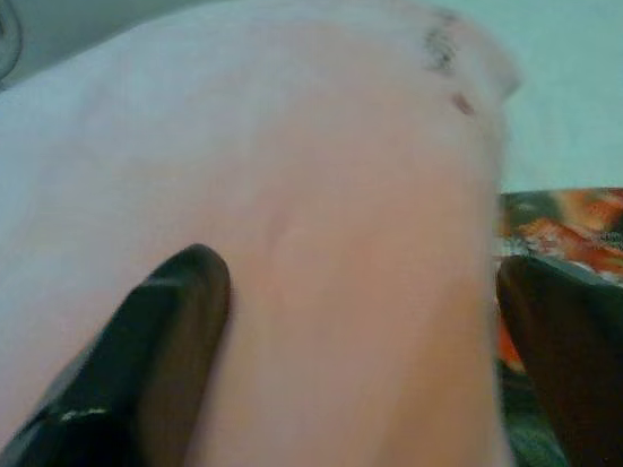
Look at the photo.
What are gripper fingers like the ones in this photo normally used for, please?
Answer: Grasping and holding objects
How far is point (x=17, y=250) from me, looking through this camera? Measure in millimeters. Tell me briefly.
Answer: Maybe 118 millimeters.
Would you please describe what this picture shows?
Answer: A blurry close-up shows a large pale pinkish object with a few dark marks near its top right corner, between two dark gripper fingers, with a colorful red and green printed-looking item at the right and a pale greenish surface behind.
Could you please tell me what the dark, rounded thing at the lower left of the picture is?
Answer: It looks like one of the gripper's dark fingers.
